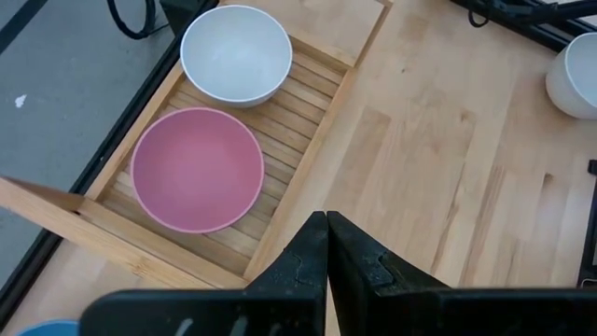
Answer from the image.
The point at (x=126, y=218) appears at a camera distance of 0.40 m.
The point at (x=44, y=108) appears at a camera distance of 1.24 m.
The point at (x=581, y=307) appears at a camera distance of 0.03 m.
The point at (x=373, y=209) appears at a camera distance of 0.47 m.
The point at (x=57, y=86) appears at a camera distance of 1.27 m.
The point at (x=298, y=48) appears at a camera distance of 0.50 m.
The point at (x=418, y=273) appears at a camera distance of 0.06 m.
